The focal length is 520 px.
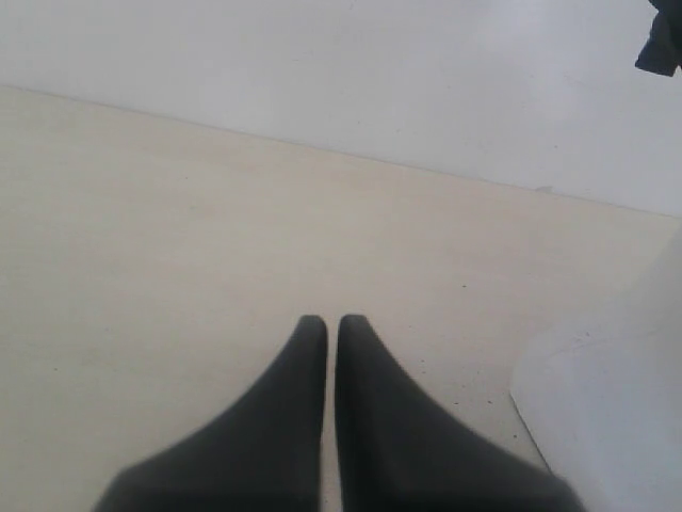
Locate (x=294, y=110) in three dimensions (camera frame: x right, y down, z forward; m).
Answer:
(-0.056, -0.154, 0.663)

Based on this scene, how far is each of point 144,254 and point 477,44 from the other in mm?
450

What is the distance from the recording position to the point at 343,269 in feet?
1.583

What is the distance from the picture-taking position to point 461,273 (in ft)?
1.709

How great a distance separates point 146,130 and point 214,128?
8.5cm

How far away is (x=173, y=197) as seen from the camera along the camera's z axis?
515 millimetres

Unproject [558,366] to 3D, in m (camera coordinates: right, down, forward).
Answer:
(0.178, 0.109, 0.430)

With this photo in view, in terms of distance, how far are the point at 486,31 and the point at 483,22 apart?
0.037ft

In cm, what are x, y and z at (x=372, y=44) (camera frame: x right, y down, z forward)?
(3.9, -22.1, 62.0)

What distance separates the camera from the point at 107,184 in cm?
50.8

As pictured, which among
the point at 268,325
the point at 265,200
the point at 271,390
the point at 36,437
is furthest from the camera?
the point at 265,200

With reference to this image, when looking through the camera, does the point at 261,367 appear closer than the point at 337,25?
Yes

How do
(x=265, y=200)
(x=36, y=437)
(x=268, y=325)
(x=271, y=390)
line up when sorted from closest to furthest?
(x=271, y=390)
(x=36, y=437)
(x=268, y=325)
(x=265, y=200)

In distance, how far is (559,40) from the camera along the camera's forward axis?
63.0cm

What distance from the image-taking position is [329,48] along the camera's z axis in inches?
24.35

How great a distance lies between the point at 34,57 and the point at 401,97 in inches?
17.08

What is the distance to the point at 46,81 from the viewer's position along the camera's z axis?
0.628 meters

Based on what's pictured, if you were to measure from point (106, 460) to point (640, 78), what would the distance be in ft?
2.306

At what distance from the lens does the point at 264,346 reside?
380mm

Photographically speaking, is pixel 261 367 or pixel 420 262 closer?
pixel 261 367

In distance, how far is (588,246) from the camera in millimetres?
633

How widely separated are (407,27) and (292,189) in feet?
0.763
